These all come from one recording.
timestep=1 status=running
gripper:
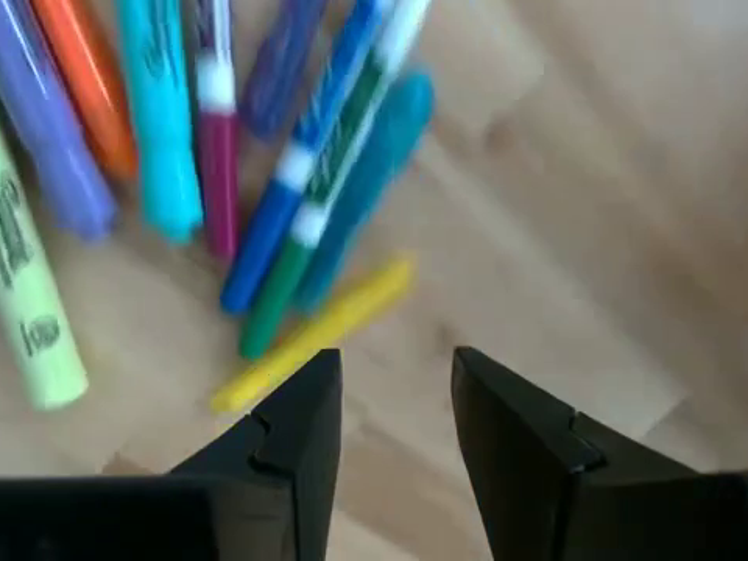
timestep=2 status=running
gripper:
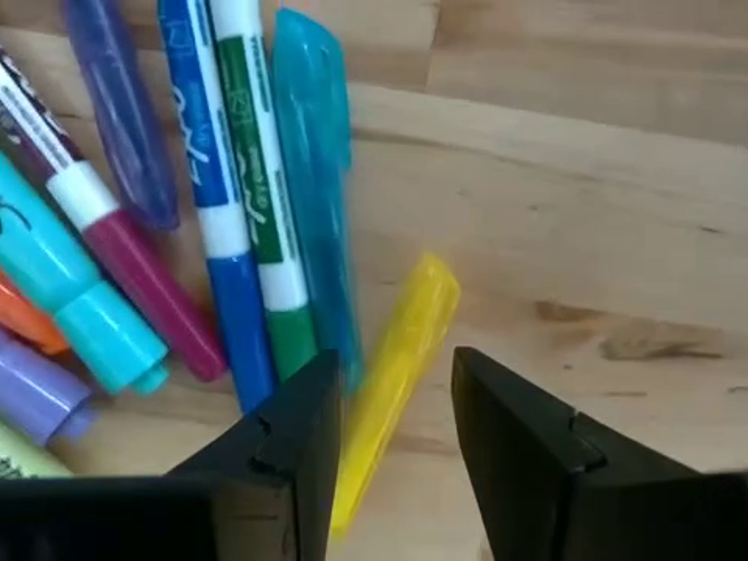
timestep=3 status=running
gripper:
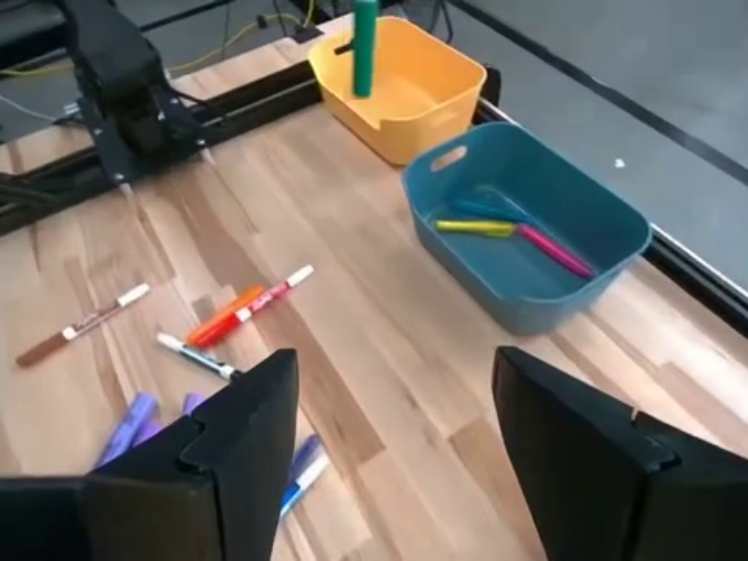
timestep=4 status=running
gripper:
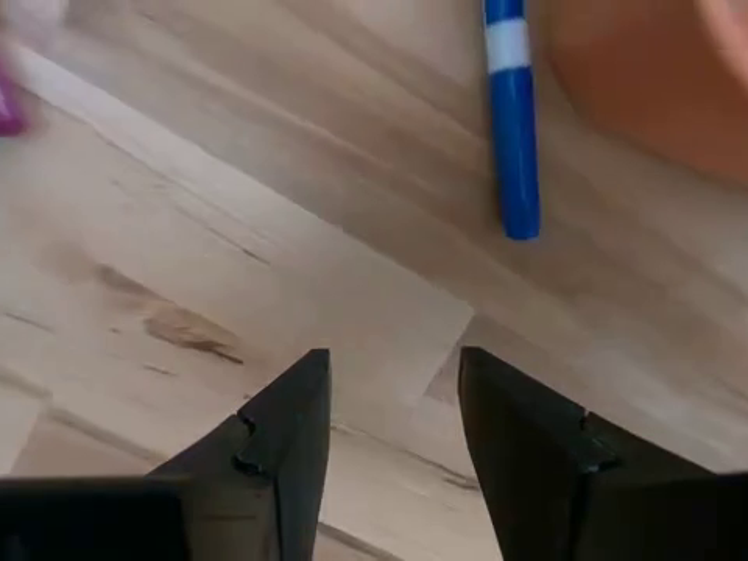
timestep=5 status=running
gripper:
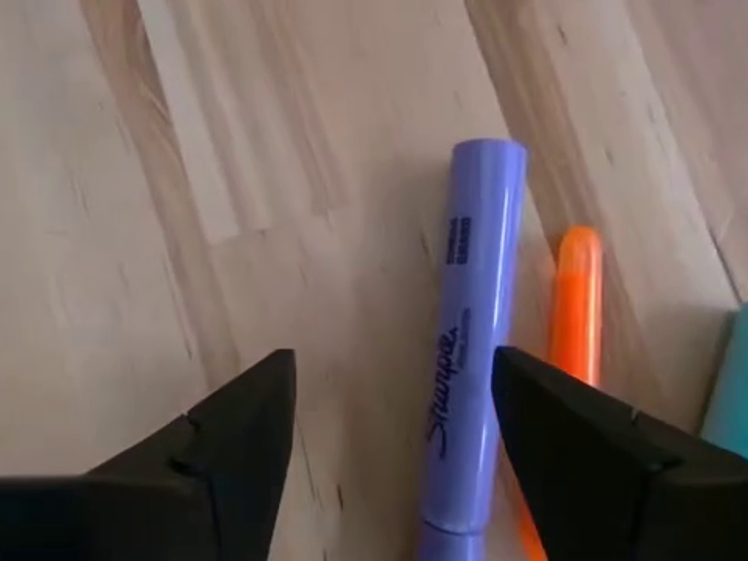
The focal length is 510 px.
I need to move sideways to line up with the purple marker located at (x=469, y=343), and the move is 0.017 m to the right.
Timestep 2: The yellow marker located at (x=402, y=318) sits 0.019 m from the gripper's fingertips.
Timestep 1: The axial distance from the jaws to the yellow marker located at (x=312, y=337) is 0.066 m.
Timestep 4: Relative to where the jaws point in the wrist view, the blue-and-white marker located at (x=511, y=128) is 0.046 m up.
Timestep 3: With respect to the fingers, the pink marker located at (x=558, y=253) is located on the right.
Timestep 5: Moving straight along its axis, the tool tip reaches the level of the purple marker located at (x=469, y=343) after 0.012 m.
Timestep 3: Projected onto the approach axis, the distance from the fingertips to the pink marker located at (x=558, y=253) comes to 0.381 m.
